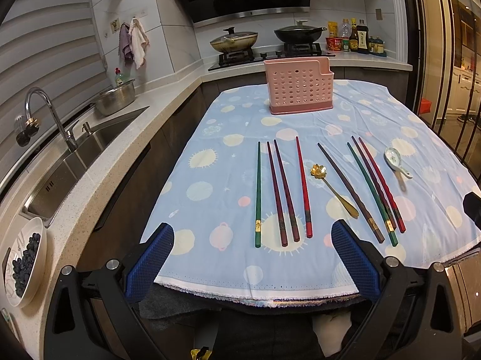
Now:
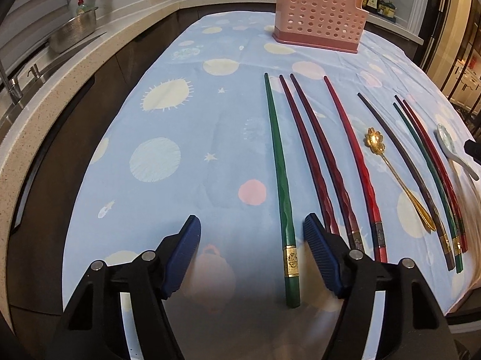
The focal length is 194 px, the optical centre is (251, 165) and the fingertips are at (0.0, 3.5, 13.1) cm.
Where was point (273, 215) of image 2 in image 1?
[252, 209]
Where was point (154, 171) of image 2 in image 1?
[199, 196]
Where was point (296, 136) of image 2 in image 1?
[270, 176]
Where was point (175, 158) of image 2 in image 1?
[210, 190]
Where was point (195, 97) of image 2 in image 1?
[219, 160]
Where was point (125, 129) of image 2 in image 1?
[181, 177]
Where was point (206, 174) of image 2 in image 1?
[224, 195]
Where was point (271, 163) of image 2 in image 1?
[254, 189]
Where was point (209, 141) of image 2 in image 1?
[226, 182]
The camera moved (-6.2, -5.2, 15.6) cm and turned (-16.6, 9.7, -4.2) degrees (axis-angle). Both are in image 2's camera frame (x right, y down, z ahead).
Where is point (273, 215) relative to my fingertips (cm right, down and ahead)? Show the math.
In image 1: (252, 209)
Lens distortion: small
Corrected for the turn = (252, 209) rotated by (16.6, -9.7, 4.2) degrees = (218, 151)
Shift in y = 151 - 215 = -64 px
Pixels from centre = 151 - 165 = -14 px
Depth = (focal length * move down - pixels from centre * move ahead) / shift = (194 * (-5.2) - (-14) * 15.6) / (-64) = (-1008.8 - (-218.4)) / (-64) = -790.4 / (-64) = 12.3 cm
Right of the camera = (x - centre x) * depth / focal length = (273 - 251) * 12.3 / 194 = 1.4 cm
Down from the camera = (y - centre y) * depth / focal length = (215 - 165) * 12.3 / 194 = 3.2 cm
From the fingertips = (right, down, depth) - fingertips = (1.4, 3.2, 12.3) - (0.0, 3.5, 13.1) = (1.4, -0.3, -0.8) cm
If I closed now, would that point be between the fingertips? yes
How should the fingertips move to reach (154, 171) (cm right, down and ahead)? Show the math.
In image 1: (199, 196)
Lens distortion: small
Corrected for the turn = (199, 196) rotated by (16.6, -9.7, 4.2) degrees = (161, 134)
Shift in y = 134 - 171 = -37 px
Pixels from centre = 134 - 165 = -31 px
Depth = (focal length * move down - pixels from centre * move ahead) / shift = (194 * (-5.2) - (-31) * 15.6) / (-37) = (-1008.8 - (-483.6)) / (-37) = -525.2 / (-37) = 14.2 cm
Right of the camera: about -7.8 cm
Down from the camera: about 0.4 cm
From the fingertips = (right, down, depth) - fingertips = (-7.8, 0.4, 14.2) - (0.0, 3.5, 13.1) = (-7.8, -3.1, 1.1) cm
If I closed now, would that point be between the fingertips? no
